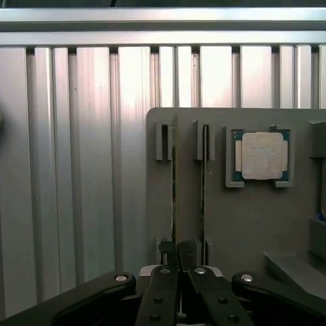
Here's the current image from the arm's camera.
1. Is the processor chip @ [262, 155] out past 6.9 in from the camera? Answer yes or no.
Yes
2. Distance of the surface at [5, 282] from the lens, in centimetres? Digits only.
26.0
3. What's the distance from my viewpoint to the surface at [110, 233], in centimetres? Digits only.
26.2
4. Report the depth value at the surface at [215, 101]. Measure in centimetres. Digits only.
26.3
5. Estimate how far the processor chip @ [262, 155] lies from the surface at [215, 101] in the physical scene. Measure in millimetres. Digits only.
69
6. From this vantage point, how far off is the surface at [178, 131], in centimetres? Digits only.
25.5
